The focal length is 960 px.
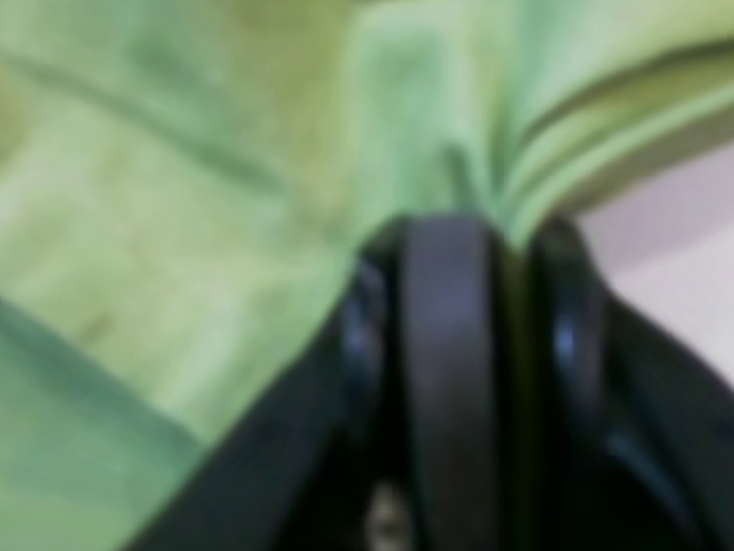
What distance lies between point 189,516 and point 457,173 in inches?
2.23

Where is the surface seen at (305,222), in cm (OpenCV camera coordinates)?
(-0.7, -0.6, 11.9)

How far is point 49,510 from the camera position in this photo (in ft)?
0.407

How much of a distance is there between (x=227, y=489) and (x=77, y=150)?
0.060 m

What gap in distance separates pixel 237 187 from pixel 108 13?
1.01 inches

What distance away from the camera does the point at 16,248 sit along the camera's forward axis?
4.68 inches

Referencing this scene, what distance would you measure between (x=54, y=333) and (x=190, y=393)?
18 millimetres

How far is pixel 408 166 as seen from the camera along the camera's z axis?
118 millimetres

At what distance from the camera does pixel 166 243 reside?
0.119 meters

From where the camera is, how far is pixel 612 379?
8.8cm

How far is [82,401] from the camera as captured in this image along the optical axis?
0.411 ft

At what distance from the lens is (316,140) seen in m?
0.120

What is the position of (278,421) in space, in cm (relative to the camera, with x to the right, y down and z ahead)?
(-0.7, 1.3, 8.5)

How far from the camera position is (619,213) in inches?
5.09

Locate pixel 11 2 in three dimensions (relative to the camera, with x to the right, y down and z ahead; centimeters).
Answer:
(-4.2, -3.2, 12.5)

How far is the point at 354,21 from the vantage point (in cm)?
12.5
